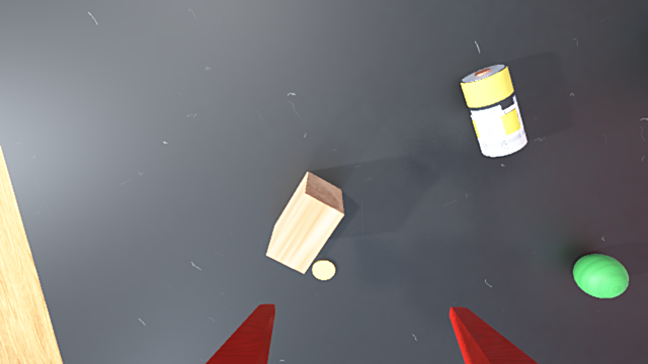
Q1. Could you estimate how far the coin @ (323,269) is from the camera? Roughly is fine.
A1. 26 cm

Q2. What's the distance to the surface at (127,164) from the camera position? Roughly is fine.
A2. 24 cm

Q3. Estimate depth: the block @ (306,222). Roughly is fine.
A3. 21 cm

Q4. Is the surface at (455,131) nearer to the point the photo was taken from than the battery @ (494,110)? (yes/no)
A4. no

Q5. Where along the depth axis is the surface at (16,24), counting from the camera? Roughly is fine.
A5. 20 cm

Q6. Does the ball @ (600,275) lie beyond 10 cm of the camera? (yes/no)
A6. yes

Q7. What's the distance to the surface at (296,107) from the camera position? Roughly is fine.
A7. 22 cm

